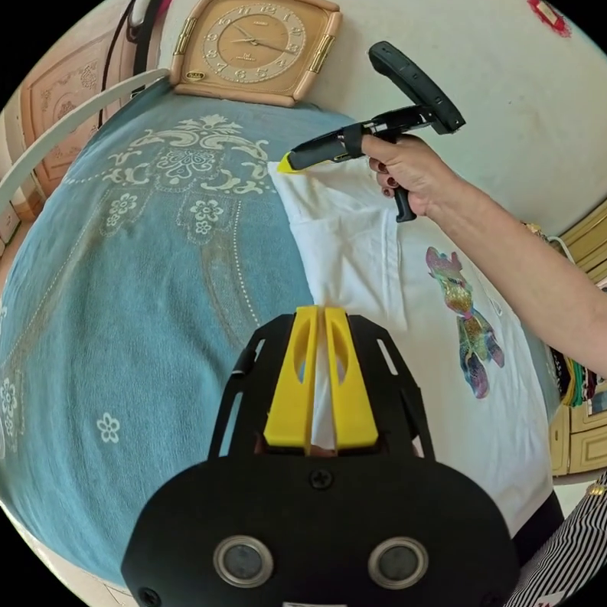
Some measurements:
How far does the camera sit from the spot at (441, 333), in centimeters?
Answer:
Looks like 37.1 centimeters.
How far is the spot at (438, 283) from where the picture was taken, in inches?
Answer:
Around 17.2 inches.
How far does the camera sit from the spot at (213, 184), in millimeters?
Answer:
The depth is 365 millimeters.
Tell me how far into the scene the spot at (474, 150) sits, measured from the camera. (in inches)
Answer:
Around 32.2 inches.
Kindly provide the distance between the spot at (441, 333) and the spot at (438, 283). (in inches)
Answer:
They're about 5.2 inches apart.
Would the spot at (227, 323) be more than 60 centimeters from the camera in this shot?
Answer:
nope
